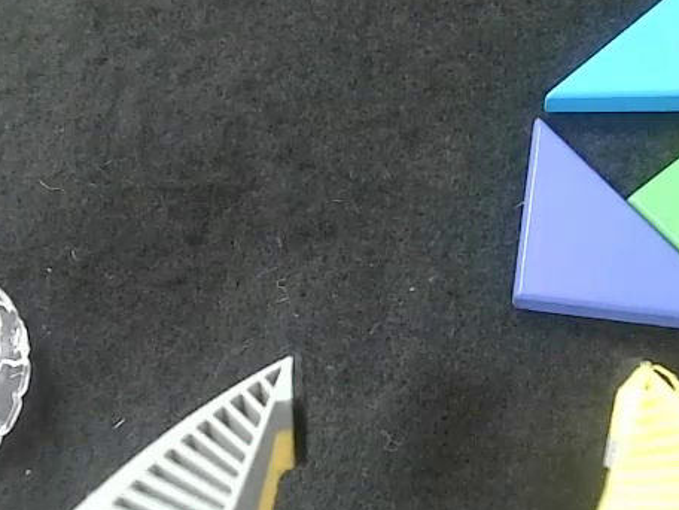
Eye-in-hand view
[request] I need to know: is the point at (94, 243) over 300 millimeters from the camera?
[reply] No
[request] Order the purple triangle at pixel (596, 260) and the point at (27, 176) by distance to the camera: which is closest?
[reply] purple triangle at pixel (596, 260)
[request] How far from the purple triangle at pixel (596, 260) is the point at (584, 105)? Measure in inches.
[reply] 1.7
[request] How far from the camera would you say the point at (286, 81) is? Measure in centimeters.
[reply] 19.3
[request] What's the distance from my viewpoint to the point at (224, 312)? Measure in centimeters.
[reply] 17.2
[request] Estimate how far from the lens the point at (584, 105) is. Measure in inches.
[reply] 6.6
